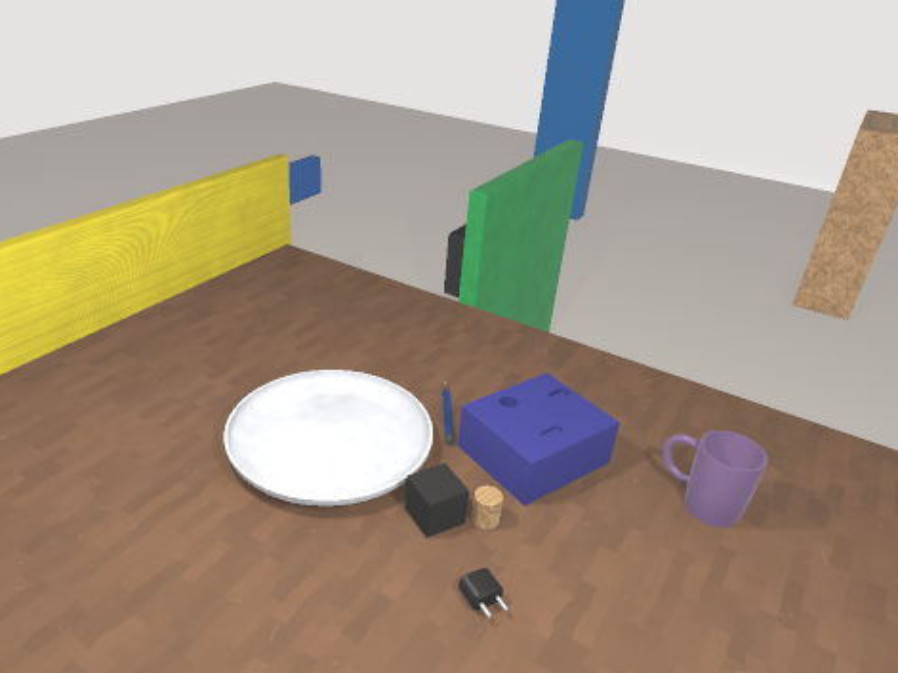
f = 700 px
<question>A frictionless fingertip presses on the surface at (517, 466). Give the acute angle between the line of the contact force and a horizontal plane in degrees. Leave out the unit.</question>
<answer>1</answer>
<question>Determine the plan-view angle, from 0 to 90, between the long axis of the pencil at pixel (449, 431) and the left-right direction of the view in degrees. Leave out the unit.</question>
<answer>87</answer>
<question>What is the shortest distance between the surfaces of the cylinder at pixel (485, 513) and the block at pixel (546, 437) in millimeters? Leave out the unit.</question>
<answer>37</answer>
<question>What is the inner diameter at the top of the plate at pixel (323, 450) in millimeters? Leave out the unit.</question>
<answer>253</answer>
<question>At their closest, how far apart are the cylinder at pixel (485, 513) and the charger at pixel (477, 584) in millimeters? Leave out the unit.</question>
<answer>70</answer>
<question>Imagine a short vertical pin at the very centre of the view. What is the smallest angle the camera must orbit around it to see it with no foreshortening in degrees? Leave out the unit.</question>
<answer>30</answer>
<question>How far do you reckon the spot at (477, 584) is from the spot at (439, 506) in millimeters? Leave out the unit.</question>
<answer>94</answer>
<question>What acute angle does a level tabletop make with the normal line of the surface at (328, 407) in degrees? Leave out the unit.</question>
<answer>90</answer>
